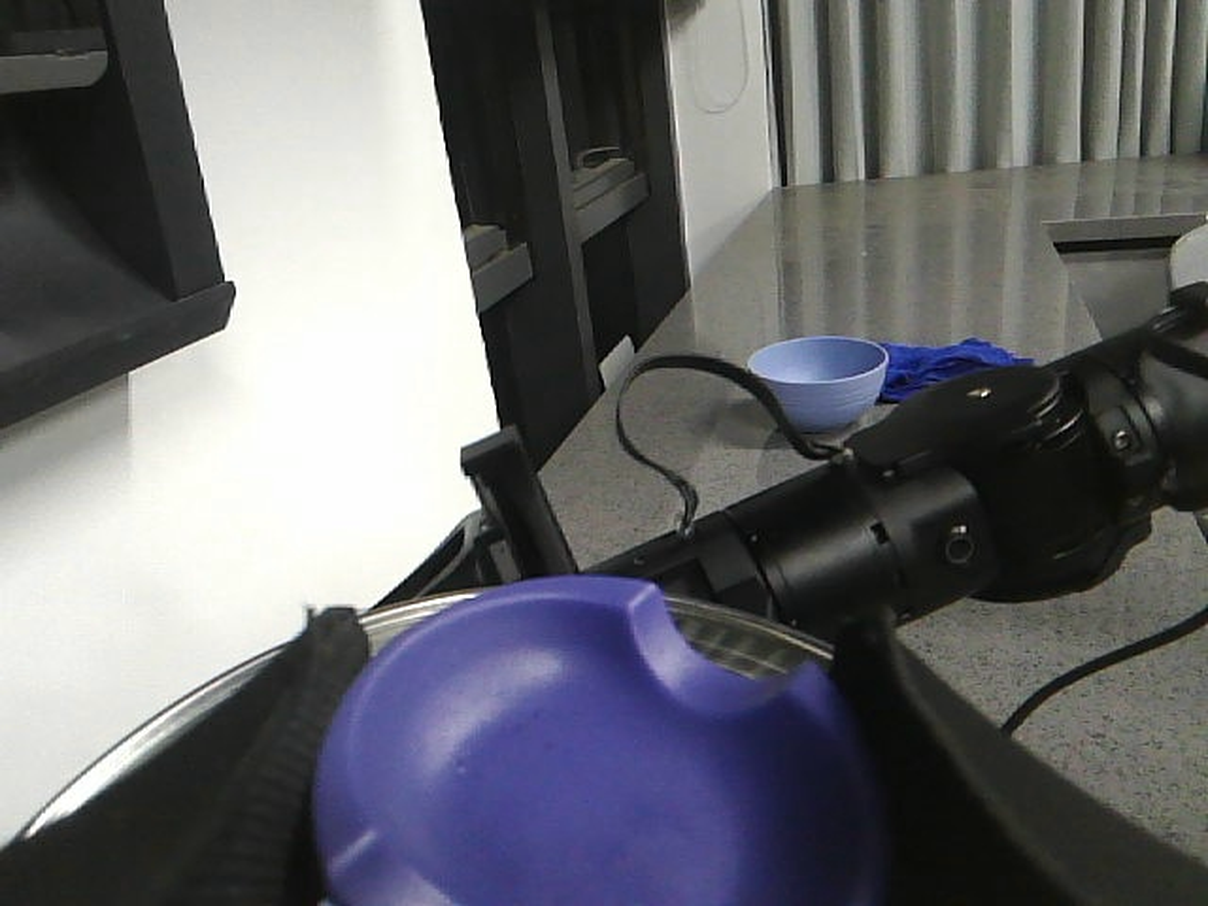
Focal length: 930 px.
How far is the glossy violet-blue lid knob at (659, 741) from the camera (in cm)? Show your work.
Physical size ≈ 4.9 cm
Edge pixels: (325, 741), (857, 741)
Apparent size = 857 - 325 = 532 px
Distance = focal length * physical size / apparent size = 930 * 4.9 / 532 = 8.6 cm
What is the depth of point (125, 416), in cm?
46.9
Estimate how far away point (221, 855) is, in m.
0.068
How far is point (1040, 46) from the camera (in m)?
2.176
